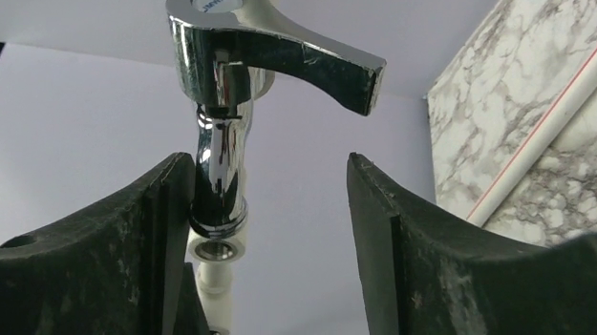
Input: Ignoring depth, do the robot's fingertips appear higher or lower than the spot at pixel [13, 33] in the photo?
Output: In the photo, the robot's fingertips appear lower than the spot at pixel [13, 33].
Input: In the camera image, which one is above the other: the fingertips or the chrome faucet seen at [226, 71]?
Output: In the camera image, the chrome faucet seen at [226, 71] is above the fingertips.
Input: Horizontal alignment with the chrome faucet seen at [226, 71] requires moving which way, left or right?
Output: Going by the photo, left.
